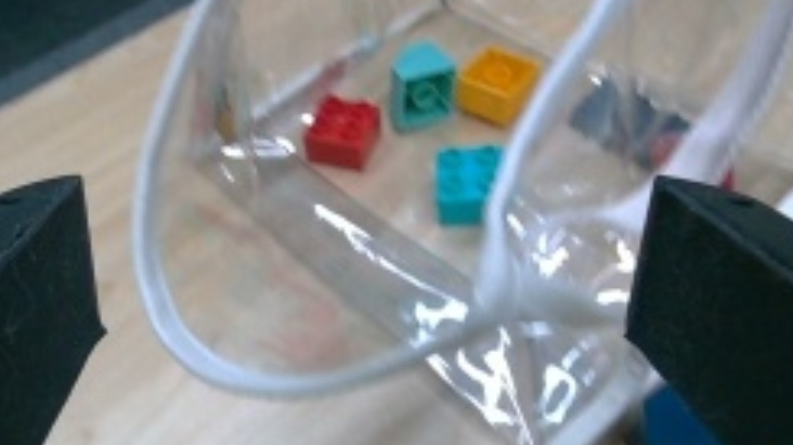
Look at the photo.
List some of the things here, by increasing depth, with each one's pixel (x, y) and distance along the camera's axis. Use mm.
1. blue toy block: [463, 177]; 321 mm
2. red toy block: [342, 134]; 354 mm
3. yellow toy block: [495, 86]; 363 mm
4. teal toy block: [424, 76]; 367 mm

